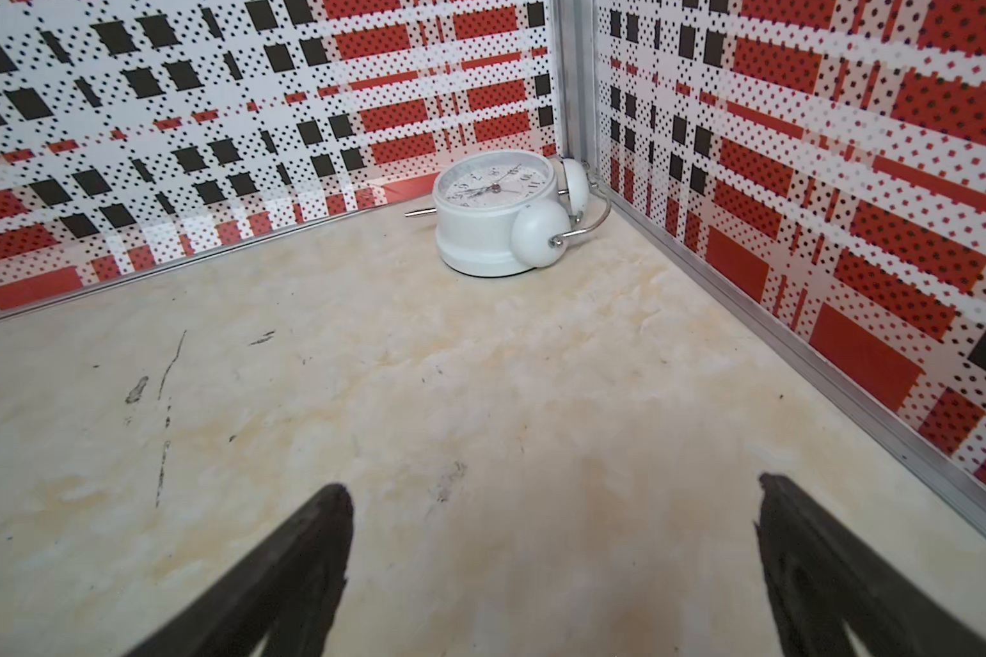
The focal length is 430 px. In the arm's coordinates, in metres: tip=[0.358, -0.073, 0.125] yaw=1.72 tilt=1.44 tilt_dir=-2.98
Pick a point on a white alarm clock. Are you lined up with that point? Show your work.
White alarm clock: at (505, 229)
Spot straight below the gripper: below the picture
Error right in the picture ≈ -0.041 m
Error up in the picture ≈ 0.239 m
Picture right, in the arm's axes = (cos(yaw), sin(yaw)) = (cos(1.72), sin(1.72)) = (-0.149, 0.989)
Picture up, in the arm's axes = (-sin(yaw), cos(yaw)) = (-0.989, -0.149)
Move = error right × picture right + error up × picture up = -0.041 × (-0.149, 0.989) + 0.239 × (-0.989, -0.149) = (-0.230, -0.076) m
Target = tip + move = (0.358, -0.073) + (-0.230, -0.076) = (0.128, -0.149) m
Distance to move = √((-0.230)² + (-0.076)²) = 0.242 m
Lined up (within 0.02 m)? 0.242 ≥ 0.02, so no
